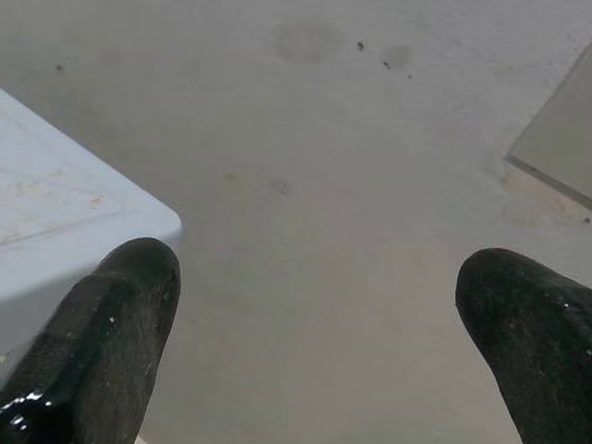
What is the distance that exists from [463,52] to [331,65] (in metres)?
0.135

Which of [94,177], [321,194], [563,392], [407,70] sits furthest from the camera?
[321,194]

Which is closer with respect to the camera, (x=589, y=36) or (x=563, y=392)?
(x=563, y=392)

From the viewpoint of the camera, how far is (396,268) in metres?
0.523

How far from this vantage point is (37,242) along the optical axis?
0.267m

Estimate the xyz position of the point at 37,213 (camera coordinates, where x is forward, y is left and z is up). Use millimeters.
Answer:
(291, 168, 6)

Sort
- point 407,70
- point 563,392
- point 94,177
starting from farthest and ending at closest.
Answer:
point 407,70 > point 94,177 > point 563,392

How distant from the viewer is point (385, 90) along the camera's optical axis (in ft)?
1.546

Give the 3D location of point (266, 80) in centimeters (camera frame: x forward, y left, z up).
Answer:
(52.8, 3.4, 16.4)

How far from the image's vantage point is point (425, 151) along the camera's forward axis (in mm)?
471

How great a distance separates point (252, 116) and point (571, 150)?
1.112 ft

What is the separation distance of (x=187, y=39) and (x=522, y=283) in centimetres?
56.4

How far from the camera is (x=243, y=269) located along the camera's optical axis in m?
0.625

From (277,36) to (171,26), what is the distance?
0.152m

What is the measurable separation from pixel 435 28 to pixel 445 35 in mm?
12

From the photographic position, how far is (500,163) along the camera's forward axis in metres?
0.442

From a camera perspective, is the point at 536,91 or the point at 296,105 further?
the point at 296,105

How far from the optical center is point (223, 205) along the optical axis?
60.7cm

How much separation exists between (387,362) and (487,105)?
0.323m

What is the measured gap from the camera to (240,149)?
57.1cm

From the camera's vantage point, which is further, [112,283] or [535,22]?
[535,22]

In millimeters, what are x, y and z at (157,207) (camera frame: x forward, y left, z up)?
(346, 106, 11)

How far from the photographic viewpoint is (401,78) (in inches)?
18.16
